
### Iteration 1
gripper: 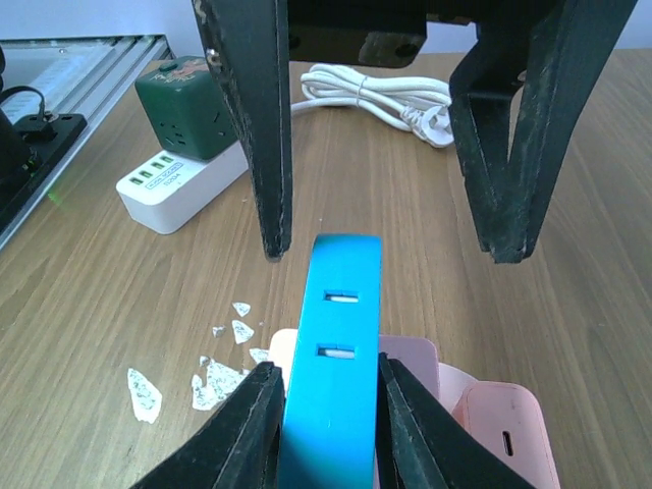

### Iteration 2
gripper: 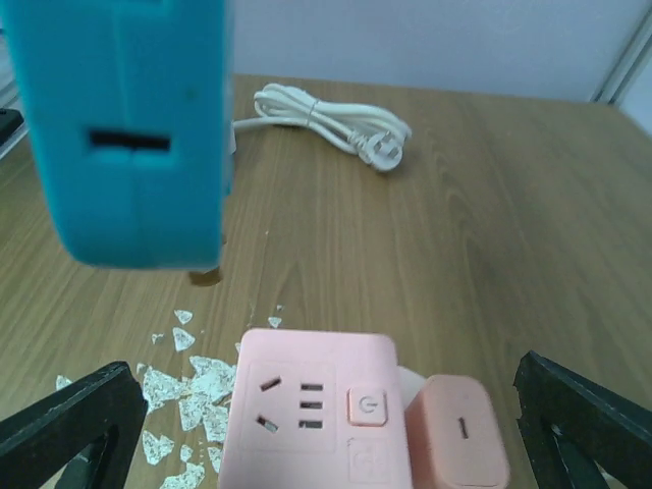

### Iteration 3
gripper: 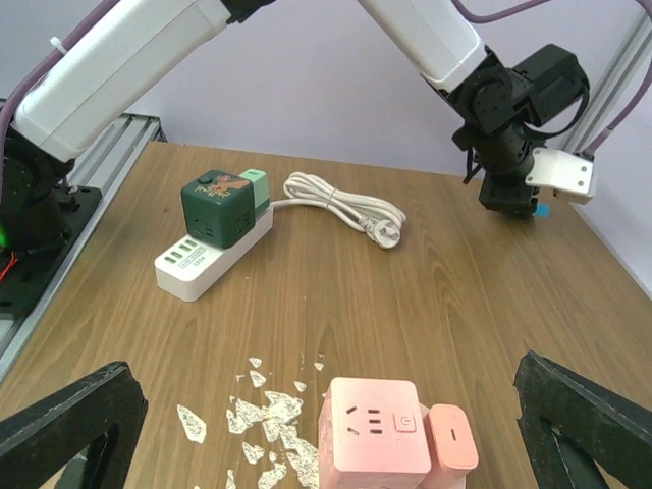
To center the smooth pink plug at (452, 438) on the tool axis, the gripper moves 8.3 centimetres to the right and 16.1 centimetres down.
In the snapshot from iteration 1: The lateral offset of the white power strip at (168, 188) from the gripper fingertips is 11.8 centimetres to the left.
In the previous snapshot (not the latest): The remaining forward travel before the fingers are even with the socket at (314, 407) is 2.5 centimetres.
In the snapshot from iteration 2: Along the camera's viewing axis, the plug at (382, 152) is 36.2 centimetres out.
